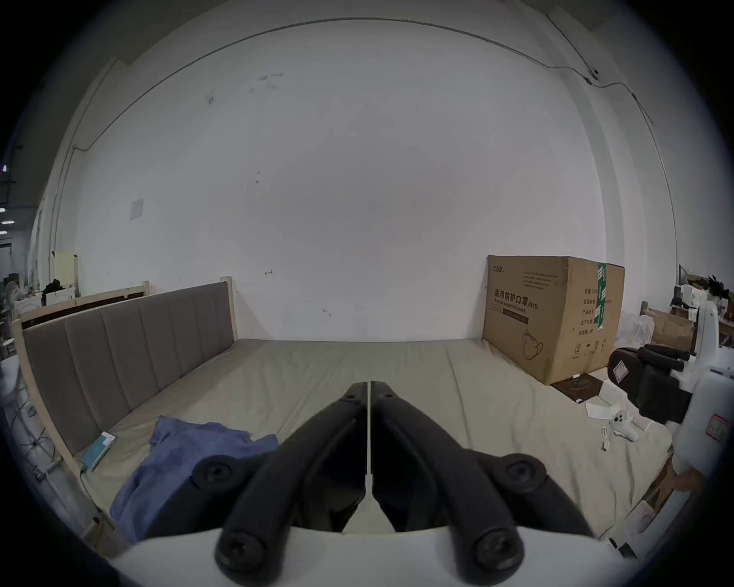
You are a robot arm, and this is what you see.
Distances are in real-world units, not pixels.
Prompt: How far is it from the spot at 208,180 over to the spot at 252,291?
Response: 0.82 m.

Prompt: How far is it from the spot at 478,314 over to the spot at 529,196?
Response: 0.86 m.

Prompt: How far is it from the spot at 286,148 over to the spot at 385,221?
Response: 0.74 m.

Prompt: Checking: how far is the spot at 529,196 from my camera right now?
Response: 1.06 m.

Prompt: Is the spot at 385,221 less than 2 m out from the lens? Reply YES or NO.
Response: YES.

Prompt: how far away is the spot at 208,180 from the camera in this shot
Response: 1.04 m.

